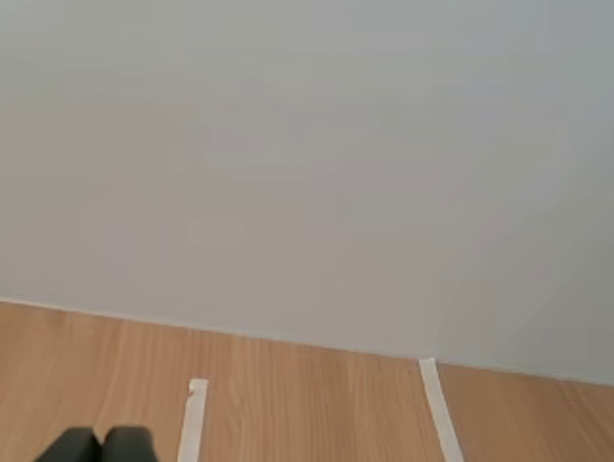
the surface at (317, 68) z-depth:
46.4 centimeters
the surface at (221, 426) z distance from camera:
46.3 centimeters
estimated depth of the surface at (145, 53):
45.4 centimeters
estimated depth of the surface at (578, 35):
46.2 centimeters
